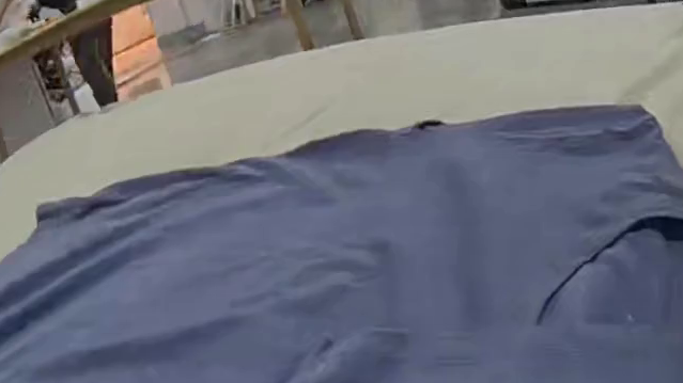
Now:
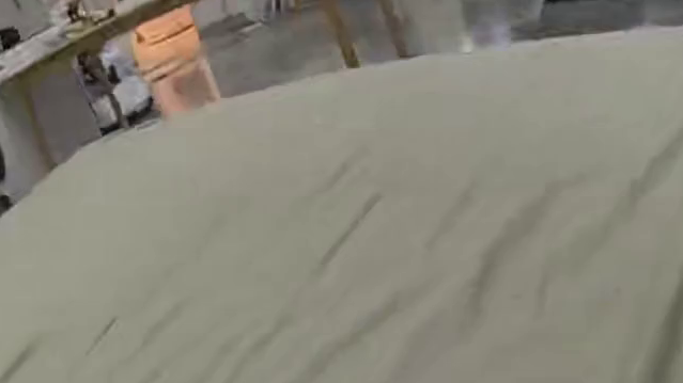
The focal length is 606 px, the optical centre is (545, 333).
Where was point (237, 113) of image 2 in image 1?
[196, 91]
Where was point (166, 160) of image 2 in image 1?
[124, 137]
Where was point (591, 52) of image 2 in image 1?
[552, 26]
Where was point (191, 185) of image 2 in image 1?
[147, 152]
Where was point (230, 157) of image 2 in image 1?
[187, 127]
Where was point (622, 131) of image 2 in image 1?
[585, 82]
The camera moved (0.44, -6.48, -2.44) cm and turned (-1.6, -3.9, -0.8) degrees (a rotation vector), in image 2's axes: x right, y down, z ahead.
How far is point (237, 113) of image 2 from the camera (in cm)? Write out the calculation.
Same point in image 1: (196, 91)
Lens distortion: too large to triangulate
Depth ~ 100.5 cm
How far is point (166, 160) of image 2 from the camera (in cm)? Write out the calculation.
Same point in image 1: (124, 137)
Lens distortion: too large to triangulate
Depth ~ 87.5 cm
